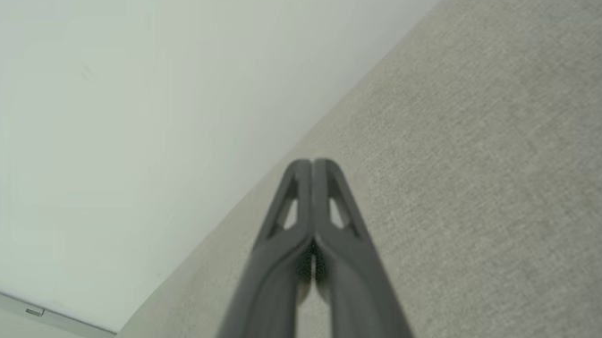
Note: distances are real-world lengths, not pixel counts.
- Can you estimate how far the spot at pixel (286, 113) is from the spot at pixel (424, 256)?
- 0.476 metres.
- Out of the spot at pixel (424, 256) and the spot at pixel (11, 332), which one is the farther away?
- The spot at pixel (11, 332).
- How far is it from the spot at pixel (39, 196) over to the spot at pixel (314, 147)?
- 0.612 metres.
